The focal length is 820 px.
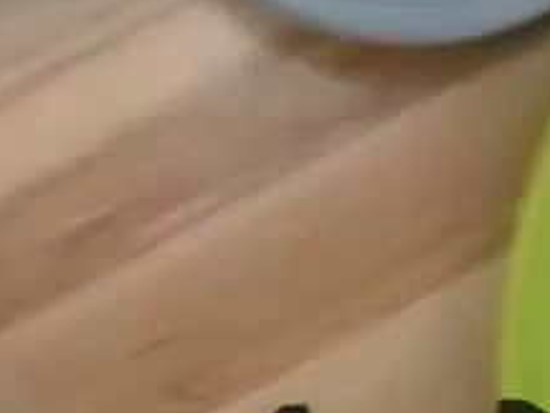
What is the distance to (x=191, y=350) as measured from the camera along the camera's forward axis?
0.222 meters

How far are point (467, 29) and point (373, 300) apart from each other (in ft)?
0.239

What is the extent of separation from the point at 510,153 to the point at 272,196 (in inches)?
2.54

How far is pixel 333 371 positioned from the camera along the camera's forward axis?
21.7 centimetres

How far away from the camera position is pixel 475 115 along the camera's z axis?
8.64 inches

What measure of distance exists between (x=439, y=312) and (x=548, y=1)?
82mm

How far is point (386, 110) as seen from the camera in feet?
0.723

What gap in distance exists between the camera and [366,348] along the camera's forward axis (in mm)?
217

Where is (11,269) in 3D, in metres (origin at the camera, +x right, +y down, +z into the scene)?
(-0.071, 0.018, 0.227)

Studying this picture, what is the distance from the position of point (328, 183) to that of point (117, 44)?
0.066 m

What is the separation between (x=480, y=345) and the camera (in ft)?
0.705

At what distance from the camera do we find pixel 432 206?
0.717 ft

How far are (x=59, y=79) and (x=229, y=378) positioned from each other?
91 millimetres

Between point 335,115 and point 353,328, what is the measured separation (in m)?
0.057

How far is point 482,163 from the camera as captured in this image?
21.8 centimetres

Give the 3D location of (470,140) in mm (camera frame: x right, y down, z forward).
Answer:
(52, -17, 219)

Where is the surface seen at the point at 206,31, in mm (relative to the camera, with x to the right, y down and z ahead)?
(-17, -45, 223)

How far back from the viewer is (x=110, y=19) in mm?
225
